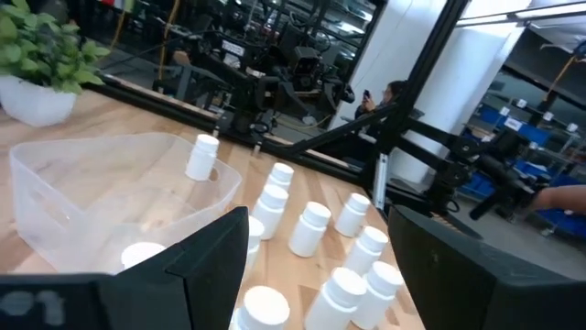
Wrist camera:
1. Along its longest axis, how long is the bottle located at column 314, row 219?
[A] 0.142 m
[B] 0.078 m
[B]
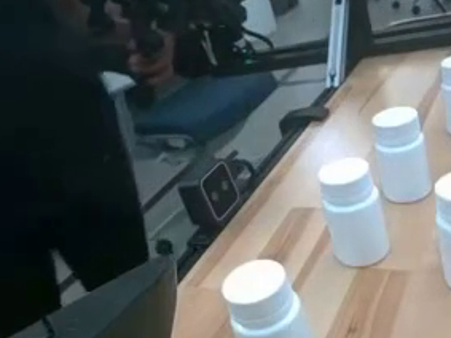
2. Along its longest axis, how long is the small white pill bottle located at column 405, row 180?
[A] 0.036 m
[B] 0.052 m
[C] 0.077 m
[C]
